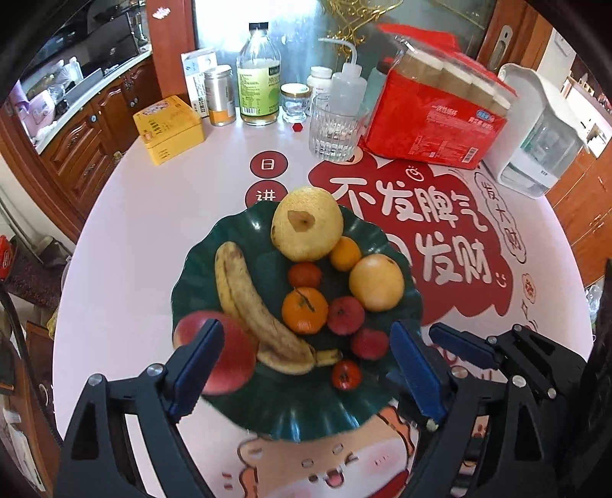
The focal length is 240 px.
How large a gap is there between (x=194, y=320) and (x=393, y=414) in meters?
0.205

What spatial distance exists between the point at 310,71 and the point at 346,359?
485mm

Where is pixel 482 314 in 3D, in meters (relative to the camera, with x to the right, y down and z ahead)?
(0.238, 0.073, 0.243)

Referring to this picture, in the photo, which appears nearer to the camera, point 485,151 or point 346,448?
point 346,448

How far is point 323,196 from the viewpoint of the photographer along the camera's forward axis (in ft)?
0.684

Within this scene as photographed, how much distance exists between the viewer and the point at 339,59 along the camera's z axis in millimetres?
336

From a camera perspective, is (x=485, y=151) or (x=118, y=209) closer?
(x=118, y=209)

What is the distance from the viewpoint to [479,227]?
0.314 meters

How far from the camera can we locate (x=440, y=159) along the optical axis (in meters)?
0.353

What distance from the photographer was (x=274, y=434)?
151mm

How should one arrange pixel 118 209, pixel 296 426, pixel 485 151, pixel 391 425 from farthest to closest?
pixel 485 151 → pixel 118 209 → pixel 391 425 → pixel 296 426

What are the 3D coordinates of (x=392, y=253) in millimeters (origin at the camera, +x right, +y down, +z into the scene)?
(95, -7, 242)

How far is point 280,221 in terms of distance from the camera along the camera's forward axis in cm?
21.3

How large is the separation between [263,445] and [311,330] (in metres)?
0.124

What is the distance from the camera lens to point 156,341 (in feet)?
0.651

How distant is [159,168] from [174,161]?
28 millimetres

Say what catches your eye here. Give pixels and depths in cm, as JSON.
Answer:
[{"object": "green plate", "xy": [199, 268], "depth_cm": 21.3}]

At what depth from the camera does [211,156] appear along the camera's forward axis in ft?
1.071
